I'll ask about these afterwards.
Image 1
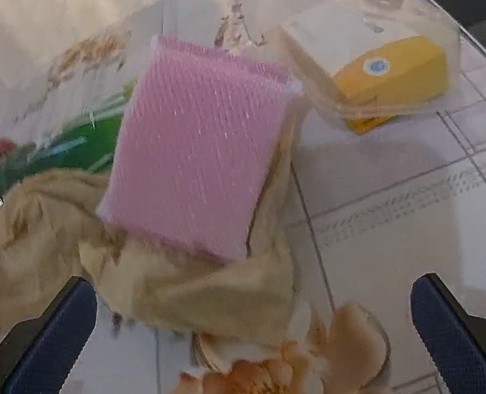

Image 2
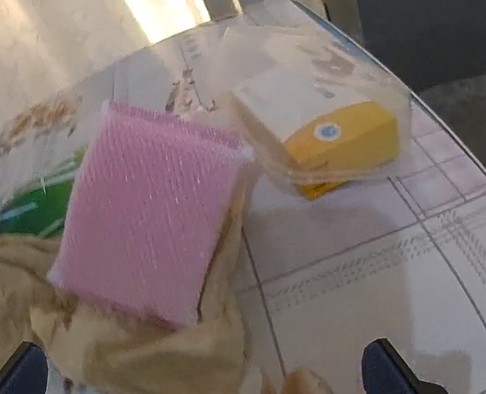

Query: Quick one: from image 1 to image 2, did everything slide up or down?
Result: down
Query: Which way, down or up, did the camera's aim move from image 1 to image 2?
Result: up
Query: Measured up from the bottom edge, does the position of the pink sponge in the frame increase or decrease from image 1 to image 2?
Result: decrease
